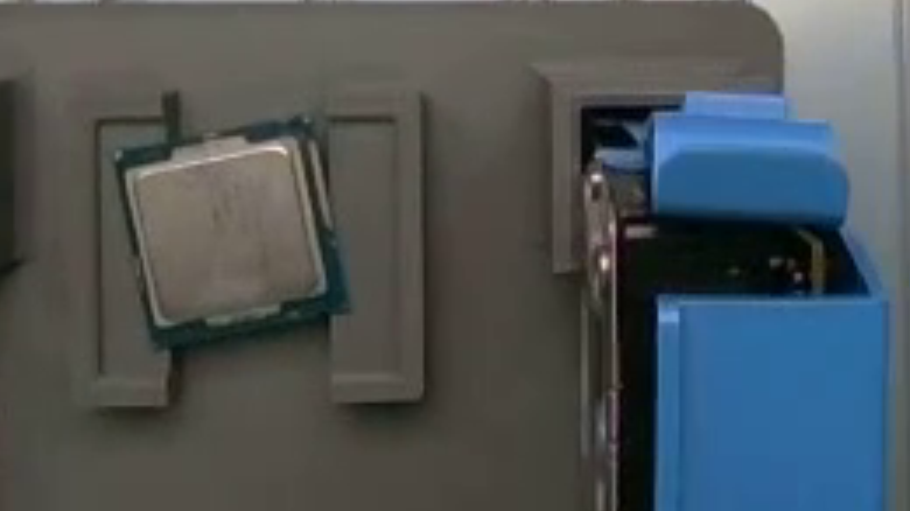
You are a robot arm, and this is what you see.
From the camera's view, which of the two is not the rightmost: the grey holder block seen at column 376, row 124 or the processor chip seen at column 229, row 218?
Answer:
The processor chip.
If you read the photo like a line of Hebrew text, does the processor chip seen at column 229, row 218 come after or before the middle?
Answer:
After.
If the photo were rotated 90 degrees clockwise, which would be further right: the grey holder block seen at column 376, row 124 or the processor chip seen at column 229, row 218?
Answer:
The grey holder block.
